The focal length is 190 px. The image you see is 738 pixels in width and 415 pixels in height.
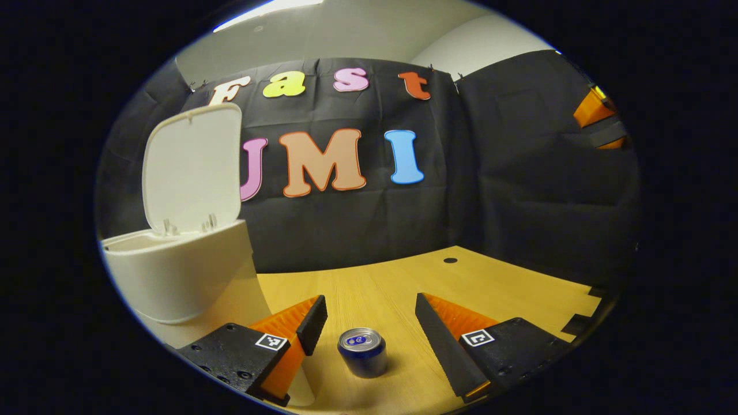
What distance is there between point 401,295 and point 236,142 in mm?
524

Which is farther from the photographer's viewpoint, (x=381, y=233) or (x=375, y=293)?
(x=381, y=233)

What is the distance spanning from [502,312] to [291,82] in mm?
1257

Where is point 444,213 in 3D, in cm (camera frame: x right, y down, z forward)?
(36.3, 2.4, 82.0)

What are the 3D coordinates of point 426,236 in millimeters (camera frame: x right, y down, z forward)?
(274, 148, 822)

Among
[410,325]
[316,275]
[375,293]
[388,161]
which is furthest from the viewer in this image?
[388,161]

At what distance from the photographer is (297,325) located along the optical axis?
0.084m

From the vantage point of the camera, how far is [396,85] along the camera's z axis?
2.523 ft

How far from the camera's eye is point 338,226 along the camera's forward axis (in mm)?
737

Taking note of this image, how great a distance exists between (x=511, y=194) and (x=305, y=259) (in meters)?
1.005

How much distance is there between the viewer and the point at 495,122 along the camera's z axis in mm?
703

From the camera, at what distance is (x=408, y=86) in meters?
0.784

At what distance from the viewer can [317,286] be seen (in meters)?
0.531

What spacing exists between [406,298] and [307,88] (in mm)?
1052

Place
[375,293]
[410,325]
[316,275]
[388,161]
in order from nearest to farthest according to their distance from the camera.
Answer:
[410,325] → [375,293] → [316,275] → [388,161]

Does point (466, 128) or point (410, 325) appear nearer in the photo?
point (410, 325)

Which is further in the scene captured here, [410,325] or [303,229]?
[303,229]

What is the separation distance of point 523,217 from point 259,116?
1.343m

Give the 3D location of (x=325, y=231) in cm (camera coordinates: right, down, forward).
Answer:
(-17.8, 10.4, 72.6)

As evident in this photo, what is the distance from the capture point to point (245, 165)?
0.631m

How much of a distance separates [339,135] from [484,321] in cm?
80.2

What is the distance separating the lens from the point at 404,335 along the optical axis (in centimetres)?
27.6

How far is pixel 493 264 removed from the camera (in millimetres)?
523
